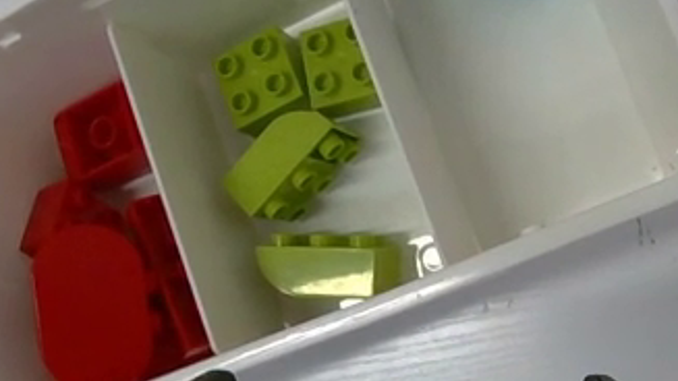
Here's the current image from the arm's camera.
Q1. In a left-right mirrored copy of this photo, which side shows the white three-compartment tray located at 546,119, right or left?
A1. Left.

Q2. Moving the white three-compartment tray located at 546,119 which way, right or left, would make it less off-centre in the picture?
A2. Left.

